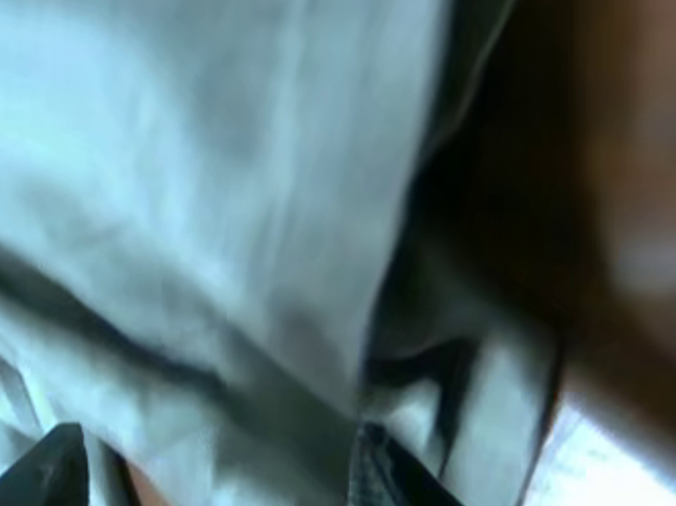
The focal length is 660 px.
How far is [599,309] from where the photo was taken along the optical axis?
0.346 feet

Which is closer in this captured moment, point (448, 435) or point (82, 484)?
point (82, 484)

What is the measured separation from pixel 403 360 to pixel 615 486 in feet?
0.126

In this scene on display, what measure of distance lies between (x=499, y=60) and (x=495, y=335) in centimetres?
4.5

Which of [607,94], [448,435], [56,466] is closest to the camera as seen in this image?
[56,466]

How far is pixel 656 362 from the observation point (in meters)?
0.101

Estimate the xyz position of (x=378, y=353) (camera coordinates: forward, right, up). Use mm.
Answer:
(131, 7, -19)

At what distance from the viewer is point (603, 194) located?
103mm

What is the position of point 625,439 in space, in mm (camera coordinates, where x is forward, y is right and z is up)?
(104, 41, -27)

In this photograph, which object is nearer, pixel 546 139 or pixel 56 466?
pixel 56 466

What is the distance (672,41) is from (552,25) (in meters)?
0.018

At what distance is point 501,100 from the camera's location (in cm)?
11.3

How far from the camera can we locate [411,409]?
12.7 centimetres

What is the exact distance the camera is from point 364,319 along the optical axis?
13.2 centimetres

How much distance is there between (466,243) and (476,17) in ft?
0.124

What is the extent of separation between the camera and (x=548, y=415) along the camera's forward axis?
0.368 feet

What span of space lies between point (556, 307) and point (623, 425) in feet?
0.062

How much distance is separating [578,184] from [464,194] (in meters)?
0.020

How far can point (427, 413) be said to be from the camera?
0.411ft

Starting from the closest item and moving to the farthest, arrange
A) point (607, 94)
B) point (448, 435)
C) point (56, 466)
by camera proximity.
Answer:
point (56, 466) → point (607, 94) → point (448, 435)

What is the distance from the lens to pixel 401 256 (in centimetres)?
12.5

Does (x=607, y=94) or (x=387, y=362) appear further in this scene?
(x=387, y=362)

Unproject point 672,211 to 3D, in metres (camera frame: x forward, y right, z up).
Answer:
(0.097, 0.044, 0.006)
